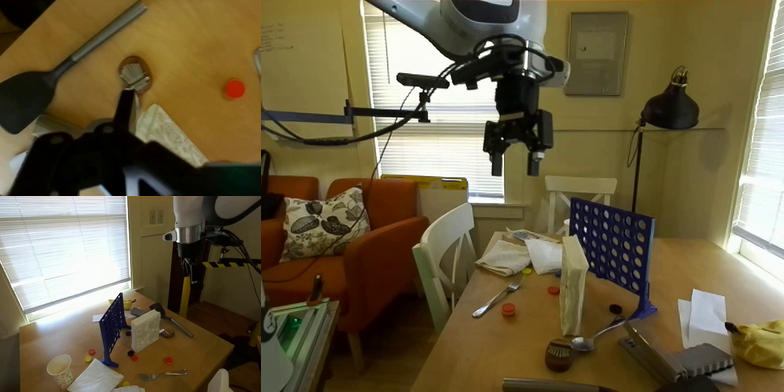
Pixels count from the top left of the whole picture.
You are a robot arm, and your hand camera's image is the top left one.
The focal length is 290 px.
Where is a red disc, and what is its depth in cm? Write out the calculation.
Position in the image: (235, 88)
Edges: (224, 88), (245, 88)
Apparent size = 245 − 224 = 21 px
Actual size ≈ 3.6 cm
Distance = focal length × actual size / apparent size = 290 × 3.6 / 21 = 49.7 cm
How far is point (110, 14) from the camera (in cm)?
51.2
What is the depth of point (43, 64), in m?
0.540
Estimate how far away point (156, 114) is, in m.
0.515
